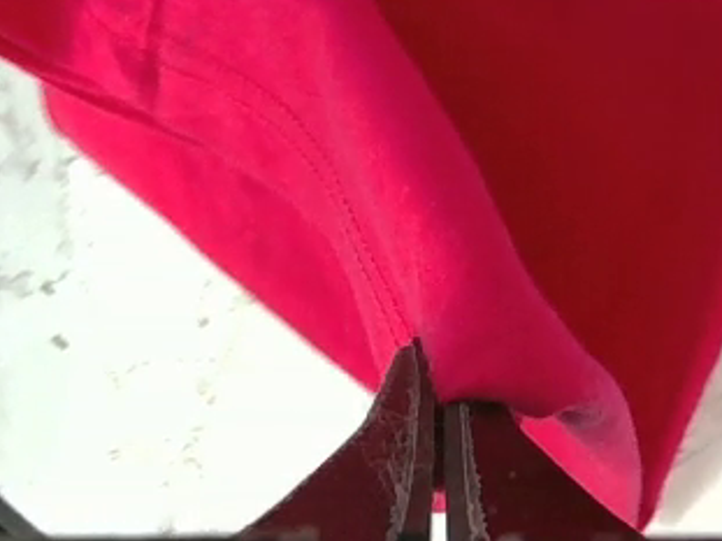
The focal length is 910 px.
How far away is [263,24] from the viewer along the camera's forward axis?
17.6 centimetres

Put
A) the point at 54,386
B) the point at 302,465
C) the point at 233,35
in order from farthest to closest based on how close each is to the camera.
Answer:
the point at 54,386 → the point at 302,465 → the point at 233,35

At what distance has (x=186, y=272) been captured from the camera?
12.81 inches

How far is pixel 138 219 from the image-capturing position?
1.093 ft

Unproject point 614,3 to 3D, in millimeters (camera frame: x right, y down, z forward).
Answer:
(53, -56, 184)

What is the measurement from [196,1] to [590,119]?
0.087 meters

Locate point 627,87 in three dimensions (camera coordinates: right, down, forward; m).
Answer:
(0.057, -0.039, 0.188)

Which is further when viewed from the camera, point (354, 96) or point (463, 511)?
point (354, 96)

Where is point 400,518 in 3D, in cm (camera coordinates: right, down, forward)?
(0.4, 2.2, 8.2)

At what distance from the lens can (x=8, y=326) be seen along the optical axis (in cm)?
42.8

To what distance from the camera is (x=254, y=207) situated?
26.2cm

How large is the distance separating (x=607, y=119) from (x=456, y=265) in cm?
7.9

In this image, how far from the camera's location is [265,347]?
0.312m

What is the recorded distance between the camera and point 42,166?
36.2 cm

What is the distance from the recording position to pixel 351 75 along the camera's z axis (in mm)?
156

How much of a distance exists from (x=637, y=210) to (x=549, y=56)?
3.9 cm

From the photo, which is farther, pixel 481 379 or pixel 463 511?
pixel 481 379

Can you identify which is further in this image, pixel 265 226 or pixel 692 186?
pixel 265 226

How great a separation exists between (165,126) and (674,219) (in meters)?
0.117

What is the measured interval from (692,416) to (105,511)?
30.5cm

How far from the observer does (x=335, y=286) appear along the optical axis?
251mm

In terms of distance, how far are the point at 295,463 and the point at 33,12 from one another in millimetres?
176

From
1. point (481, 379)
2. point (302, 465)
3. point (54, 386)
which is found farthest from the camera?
point (54, 386)
